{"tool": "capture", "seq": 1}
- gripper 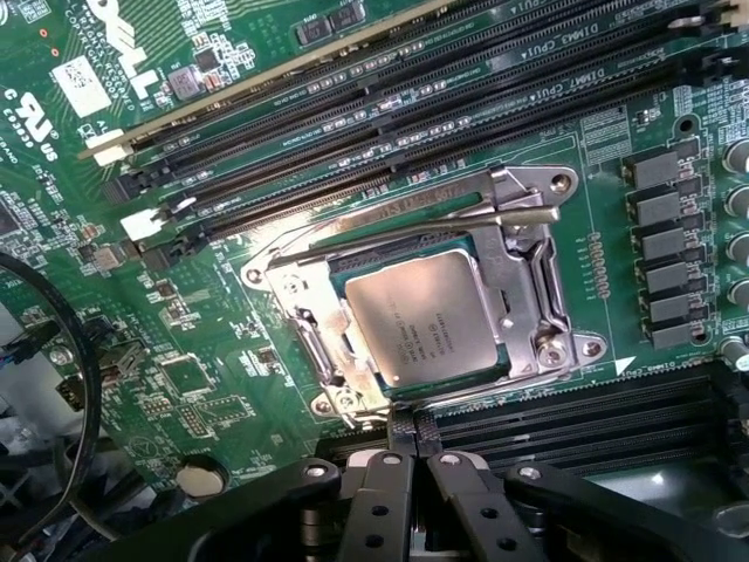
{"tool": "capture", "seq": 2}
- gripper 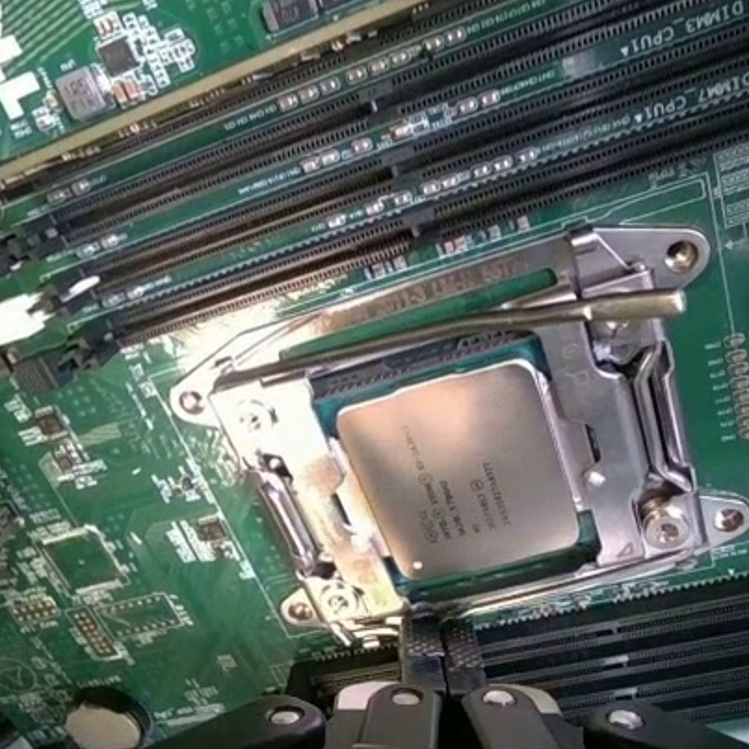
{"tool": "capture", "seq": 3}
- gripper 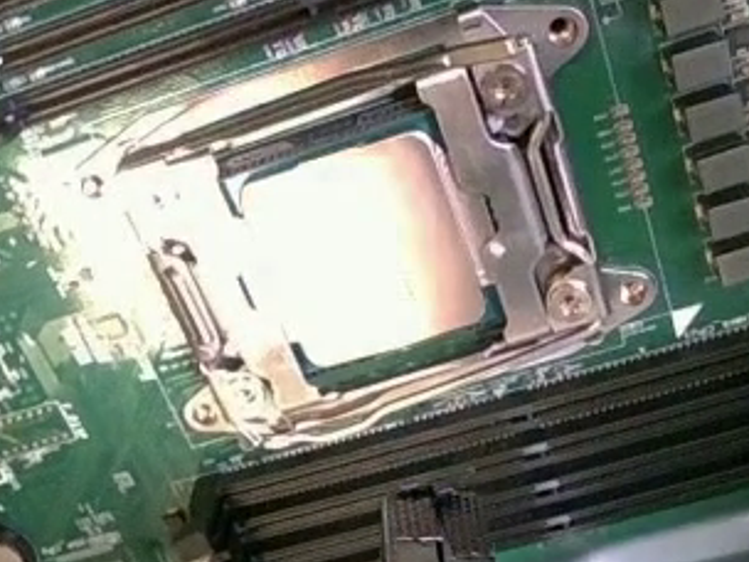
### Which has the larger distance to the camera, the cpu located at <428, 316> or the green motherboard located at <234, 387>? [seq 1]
the green motherboard

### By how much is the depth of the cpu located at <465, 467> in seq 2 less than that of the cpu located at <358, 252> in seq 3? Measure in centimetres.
4.9cm

